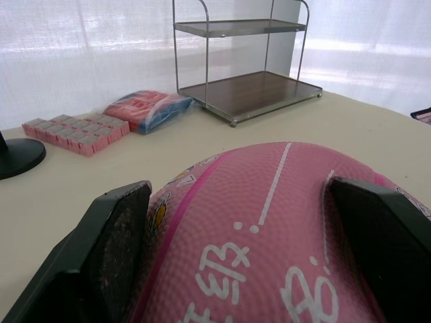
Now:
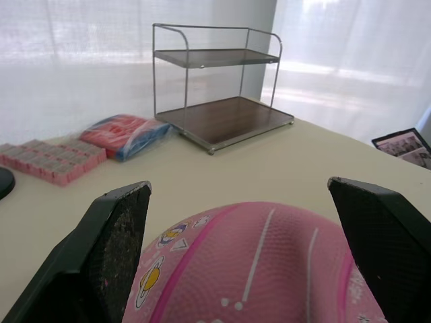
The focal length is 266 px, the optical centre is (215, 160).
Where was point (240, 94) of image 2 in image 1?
[265, 69]
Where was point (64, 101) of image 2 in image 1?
[90, 78]
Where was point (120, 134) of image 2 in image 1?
[142, 108]
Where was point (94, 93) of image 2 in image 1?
[118, 70]
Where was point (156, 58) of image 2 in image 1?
[177, 31]
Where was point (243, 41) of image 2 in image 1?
[268, 10]
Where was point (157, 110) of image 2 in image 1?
[180, 86]
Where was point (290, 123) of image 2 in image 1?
[318, 95]
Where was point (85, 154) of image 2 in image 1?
[109, 126]
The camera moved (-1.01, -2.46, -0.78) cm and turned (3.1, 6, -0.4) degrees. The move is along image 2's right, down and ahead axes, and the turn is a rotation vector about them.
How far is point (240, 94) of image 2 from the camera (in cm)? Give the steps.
Same point in image 1: (265, 69)
Lens distortion: small
With the camera's turn undone = (265, 69) rotated by (-3.1, -6, 0.4) degrees = (237, 86)
Disparity in y = 86 - 94 = -8 px, too small to triangulate
Depth by eye ≈ 84.4 cm
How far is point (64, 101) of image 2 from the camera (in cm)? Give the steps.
Same point in image 1: (90, 78)
Lens distortion: small
With the camera's turn undone = (90, 78) rotated by (-3.1, -6, 0.4) degrees = (57, 88)
Disparity in y = 88 - 101 = -13 px
Pixels from centre = 88 - 160 = -72 px
Depth = (focal length · move down - pixels from centre · move ahead) / disparity = (266 · (-2.46) - (-72) · (-0.78)) / (-13) = (-654.36 - 56.16) / (-13) = -710.52 / (-13) = 54.7 cm
